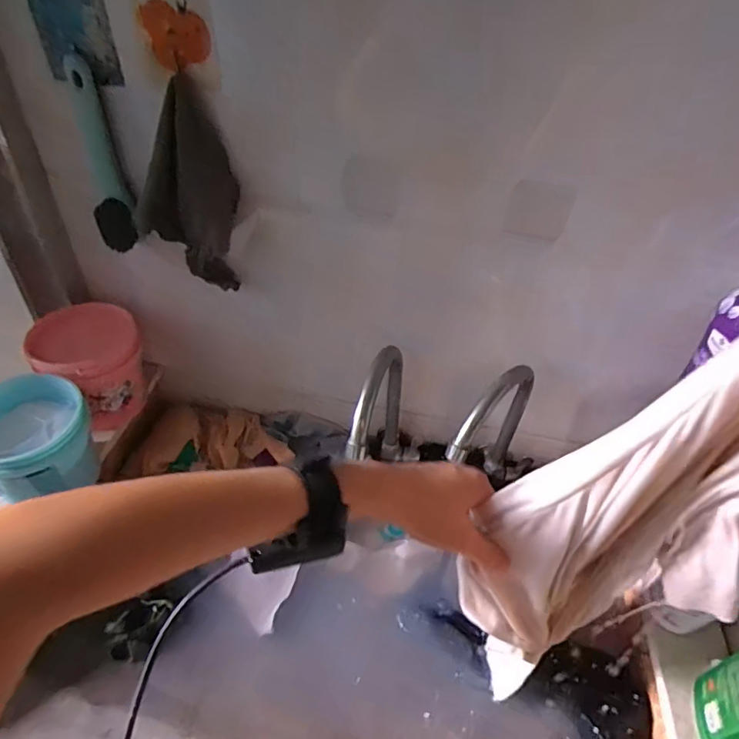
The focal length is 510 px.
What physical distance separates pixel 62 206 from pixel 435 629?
0.675 metres

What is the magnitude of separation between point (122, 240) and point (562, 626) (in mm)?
608

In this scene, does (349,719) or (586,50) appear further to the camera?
(349,719)

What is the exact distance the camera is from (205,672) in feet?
1.796

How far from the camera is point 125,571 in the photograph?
25.8 centimetres

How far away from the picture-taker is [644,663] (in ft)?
1.820

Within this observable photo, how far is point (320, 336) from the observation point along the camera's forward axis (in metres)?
0.728

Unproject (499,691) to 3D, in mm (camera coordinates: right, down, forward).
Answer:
(138, 342, 540)

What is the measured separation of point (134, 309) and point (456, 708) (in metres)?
0.660

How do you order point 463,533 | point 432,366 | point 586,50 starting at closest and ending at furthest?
point 463,533 → point 586,50 → point 432,366

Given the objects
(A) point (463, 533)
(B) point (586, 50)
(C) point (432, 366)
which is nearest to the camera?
(A) point (463, 533)

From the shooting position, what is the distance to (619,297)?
572 millimetres

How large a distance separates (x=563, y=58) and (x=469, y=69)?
8.6 centimetres

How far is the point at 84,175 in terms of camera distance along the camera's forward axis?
0.629 metres

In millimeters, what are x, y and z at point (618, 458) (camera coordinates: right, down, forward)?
(150, 54, 306)

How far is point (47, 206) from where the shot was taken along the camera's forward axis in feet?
1.990

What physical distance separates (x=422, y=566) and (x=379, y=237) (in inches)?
16.01

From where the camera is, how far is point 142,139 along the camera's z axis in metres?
0.528

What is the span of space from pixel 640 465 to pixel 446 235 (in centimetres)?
34.2

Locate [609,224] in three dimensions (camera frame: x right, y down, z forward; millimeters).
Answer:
(254, -154, 540)

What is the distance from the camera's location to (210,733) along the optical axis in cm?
49.6

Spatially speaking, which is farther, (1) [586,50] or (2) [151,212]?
(2) [151,212]

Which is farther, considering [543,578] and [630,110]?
[630,110]
